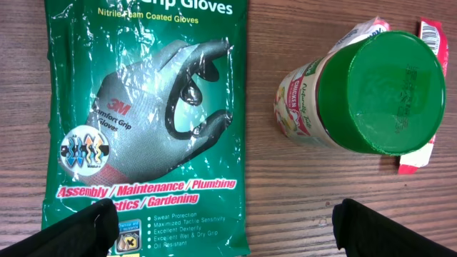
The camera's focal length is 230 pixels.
In the gripper's own frame, what is the left/right and up/down move toward the green-lidded jar at 360,101?
A. right: 6.7cm and down: 3.4cm
B. right: 6.7cm and up: 3.4cm
C. left: 6.7cm and down: 3.4cm
D. left: 6.7cm and up: 3.4cm
B.
how far do the fingers have to go forward to get to the green-lidded jar at 360,101
A. 2.6cm
B. 4.0cm
B.
Determine whether the green glove pack at 146,56 is positioned to the right of the gripper in the frame.
A. No
B. Yes
A.
How far ahead along the tool axis is the green glove pack at 146,56 from the TCP?
A. 25.0cm
B. 15.0cm
C. 5.4cm
D. 9.0cm
D.
